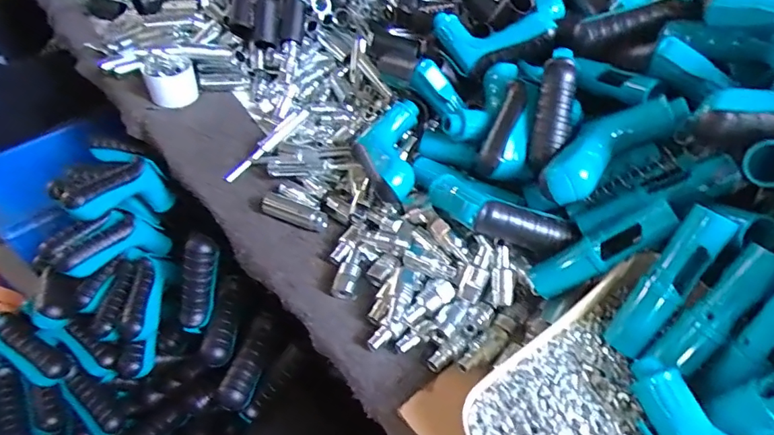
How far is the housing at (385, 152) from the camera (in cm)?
52.1
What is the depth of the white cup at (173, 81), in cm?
68.1
